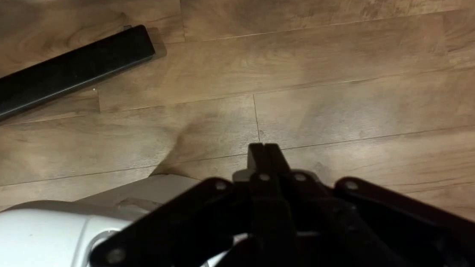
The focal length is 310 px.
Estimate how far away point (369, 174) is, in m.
0.81
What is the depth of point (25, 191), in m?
0.81
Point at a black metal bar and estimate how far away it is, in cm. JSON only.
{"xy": [76, 69], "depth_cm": 72.6}
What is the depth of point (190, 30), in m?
0.82
